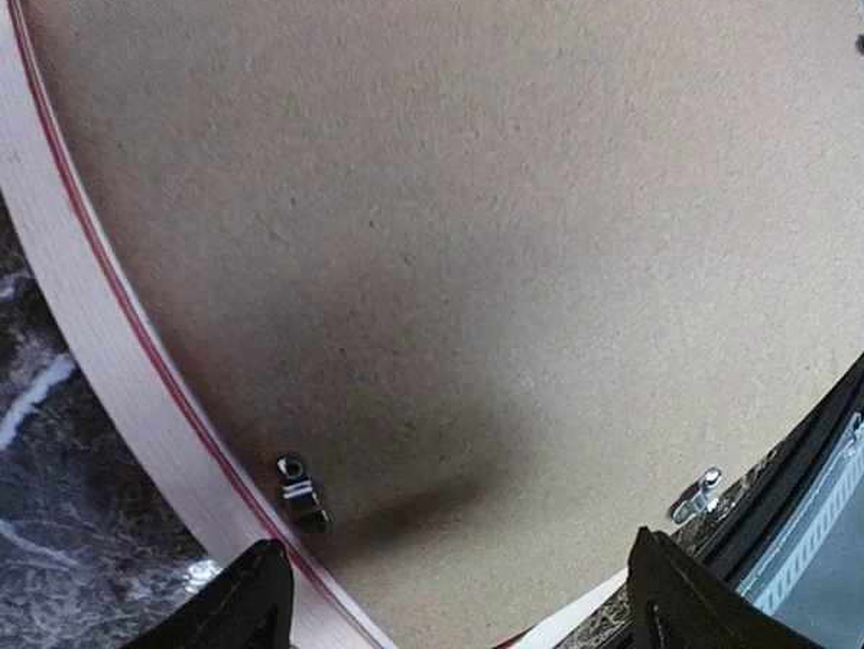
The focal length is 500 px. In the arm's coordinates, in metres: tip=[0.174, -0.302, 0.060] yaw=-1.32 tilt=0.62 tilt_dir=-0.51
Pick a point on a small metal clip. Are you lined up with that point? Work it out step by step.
Small metal clip: pixel (299, 496)
Spot straight below the gripper: (398, 504)
Offset right in the image ≈ -0.027 m
Offset up in the image ≈ 0.005 m
Image right, in the arm's axes = (cos(yaw), sin(yaw)) = (cos(-1.32), sin(-1.32)) = (0.248, -0.969)
Image up, in the arm's axes = (-sin(yaw), cos(yaw)) = (0.969, 0.248)
Move = offset right · image right + offset up · image up = -0.027 · (0.248, -0.969) + 0.005 · (0.969, 0.248) = (-0.002, 0.027) m
New position = tip + move = (0.174, -0.302) + (-0.002, 0.027) = (0.172, -0.275) m
Distance to move = √((-0.002)² + 0.027²) = 0.027 m
Lined up (within 0.02 m)? 0.027 ≥ 0.02, so no
